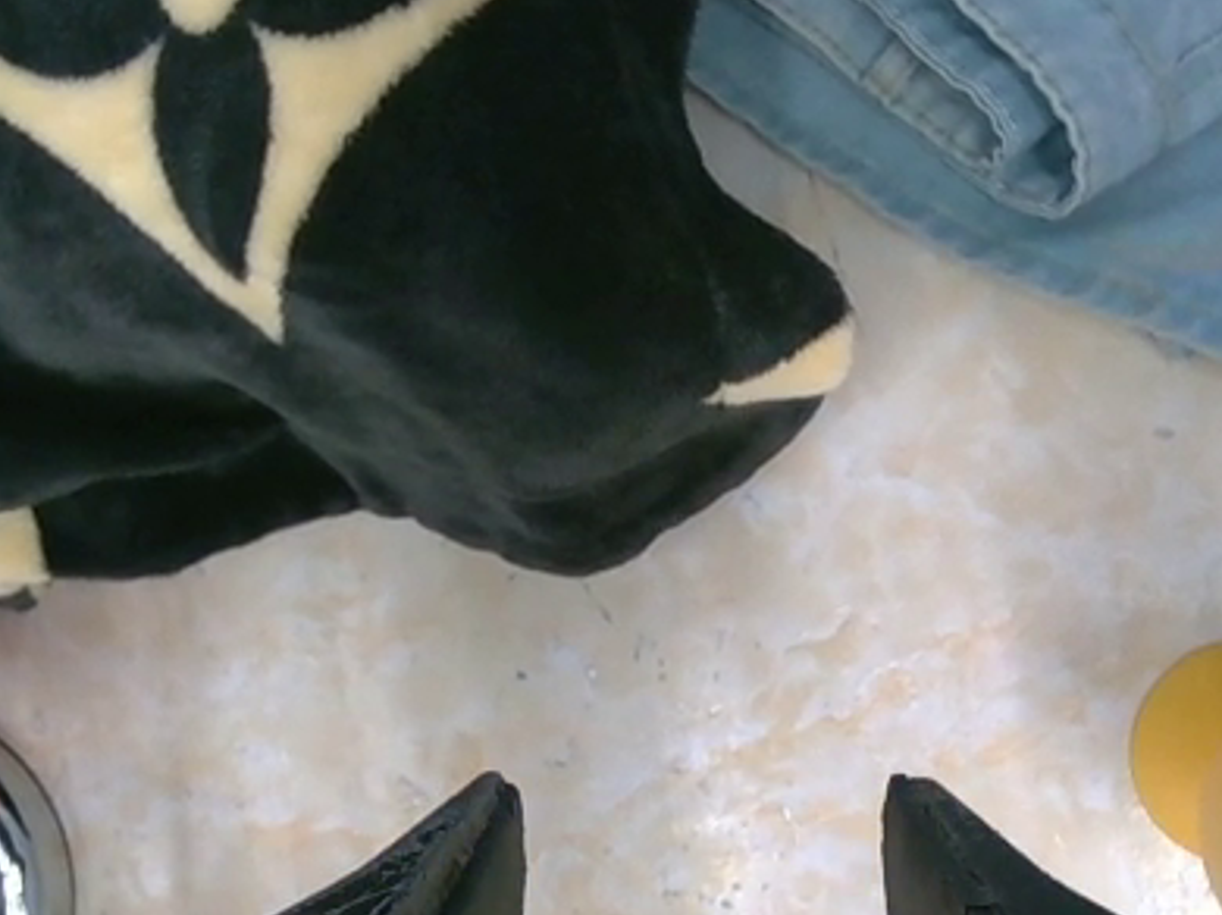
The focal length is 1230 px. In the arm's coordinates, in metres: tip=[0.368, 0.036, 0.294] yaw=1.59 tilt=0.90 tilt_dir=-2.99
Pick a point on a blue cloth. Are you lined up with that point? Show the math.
Blue cloth: at (1148, 89)
Where the gripper would land if it went straight down: (847, 702)
Gap right in the image ~ 0.093 m
Gap up in the image ~ 0.188 m
Image right, in the arm's axes = (cos(yaw), sin(yaw)) = (cos(1.59), sin(1.59)) = (-0.019, 1.000)
Image up, in the arm's axes = (-sin(yaw), cos(yaw)) = (-1.000, -0.019)
Move = gap right * image right + gap up * image up = 0.093 * (-0.019, 1.000) + 0.188 * (-1.000, -0.019) = (-0.190, 0.089) m
New position = tip + move = (0.368, 0.036) + (-0.190, 0.089) = (0.178, 0.125) m
Length of the move = sqrt((-0.190)**2 + 0.089**2) = 0.210 m
Lined up (within 0.02 m)? 0.210 >= 0.02, so no
